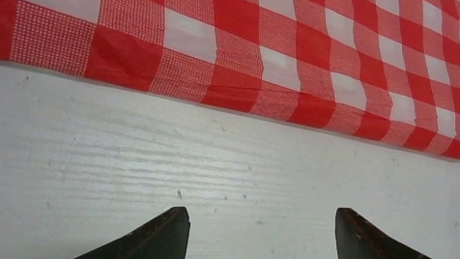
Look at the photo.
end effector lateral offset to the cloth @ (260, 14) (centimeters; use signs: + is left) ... 0.8
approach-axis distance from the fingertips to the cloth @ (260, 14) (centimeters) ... 15.8
